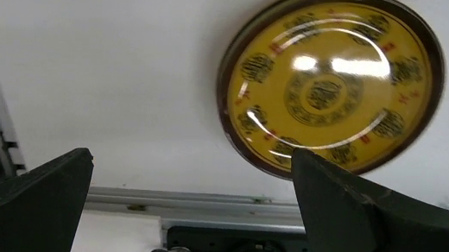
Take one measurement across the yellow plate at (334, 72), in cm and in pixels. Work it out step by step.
Actual size ≈ 14.9 cm
Edge pixels: (217, 89), (443, 72)
Size in pixels = √((443 − 217)² + (89 − 72)²) = 227 px
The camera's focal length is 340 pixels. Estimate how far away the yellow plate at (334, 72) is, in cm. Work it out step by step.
Depth = focal length × actual size / size in pixels = 340 × 14.9 / 227 = 22.3 cm
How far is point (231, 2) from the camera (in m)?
0.235
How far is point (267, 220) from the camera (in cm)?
35.4
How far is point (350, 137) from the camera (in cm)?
26.0
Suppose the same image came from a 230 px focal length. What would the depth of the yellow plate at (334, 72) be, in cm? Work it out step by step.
Depth = focal length × actual size / size in pixels = 230 × 14.9 / 227 = 15.1 cm
